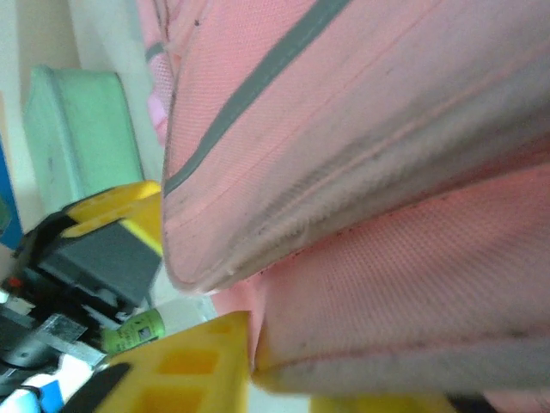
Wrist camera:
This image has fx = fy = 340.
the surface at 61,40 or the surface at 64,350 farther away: The surface at 61,40
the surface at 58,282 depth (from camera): 0.186 m
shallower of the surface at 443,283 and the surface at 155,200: The surface at 443,283
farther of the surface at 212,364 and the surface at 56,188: The surface at 56,188
